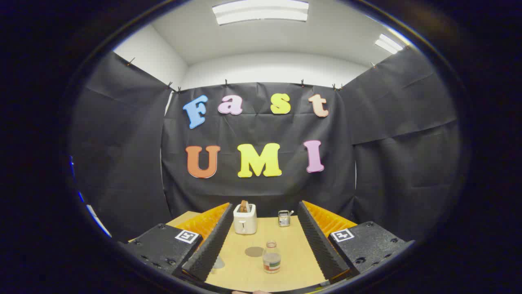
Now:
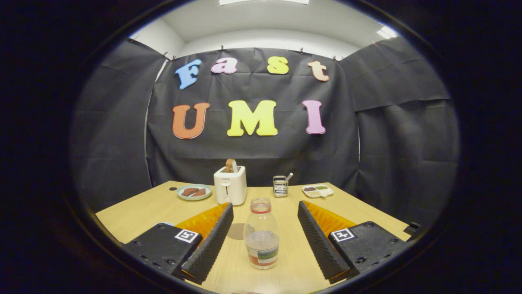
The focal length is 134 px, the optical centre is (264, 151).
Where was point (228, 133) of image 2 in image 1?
[239, 174]
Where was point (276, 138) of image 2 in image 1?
[280, 177]
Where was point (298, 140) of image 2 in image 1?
[299, 178]
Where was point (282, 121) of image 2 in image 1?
[286, 162]
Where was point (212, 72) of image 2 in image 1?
[219, 112]
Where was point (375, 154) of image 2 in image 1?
[370, 184]
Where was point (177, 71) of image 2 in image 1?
[184, 107]
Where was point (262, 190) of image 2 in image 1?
[268, 220]
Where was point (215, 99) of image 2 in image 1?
[224, 142]
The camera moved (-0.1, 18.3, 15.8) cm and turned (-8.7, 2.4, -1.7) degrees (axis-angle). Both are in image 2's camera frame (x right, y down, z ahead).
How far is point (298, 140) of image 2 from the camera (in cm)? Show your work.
Same point in image 1: (299, 178)
Lens distortion: too large to triangulate
Estimated depth: about 89.7 cm
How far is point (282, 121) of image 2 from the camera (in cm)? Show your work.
Same point in image 1: (286, 162)
Lens distortion: too large to triangulate
Estimated depth: about 90.6 cm
